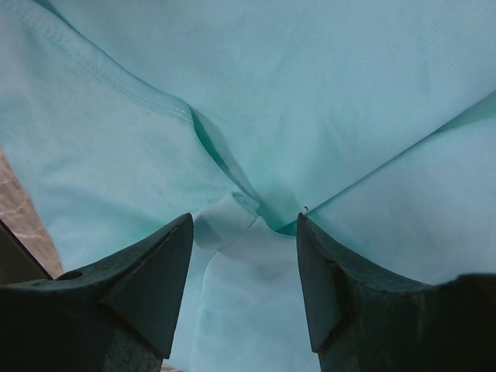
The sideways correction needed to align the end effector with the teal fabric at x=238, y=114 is 0.5 cm left.
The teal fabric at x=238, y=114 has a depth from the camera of 18.3 cm.
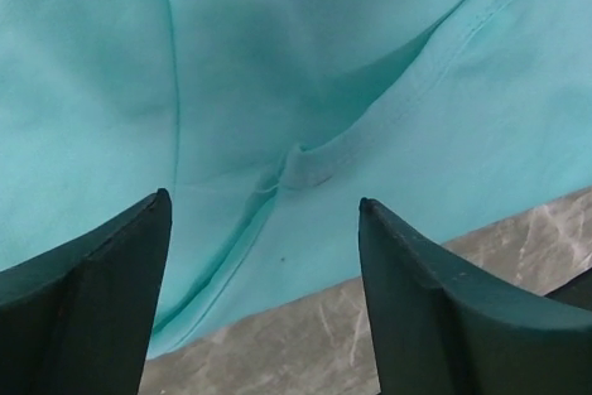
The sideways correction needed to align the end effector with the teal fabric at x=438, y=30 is 6.8 cm right.
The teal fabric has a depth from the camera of 20.1 cm.
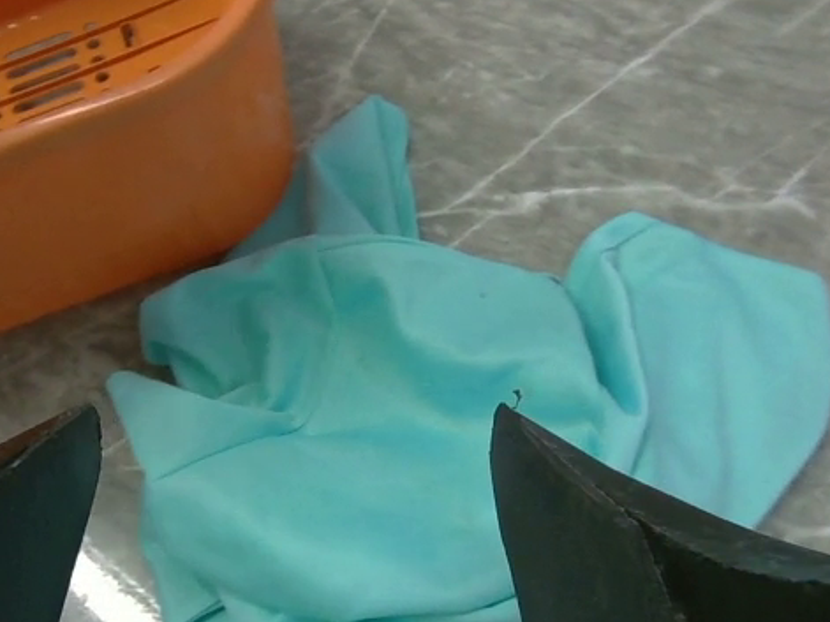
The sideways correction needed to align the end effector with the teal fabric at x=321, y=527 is 0.7 cm right.
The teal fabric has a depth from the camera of 29.1 cm.
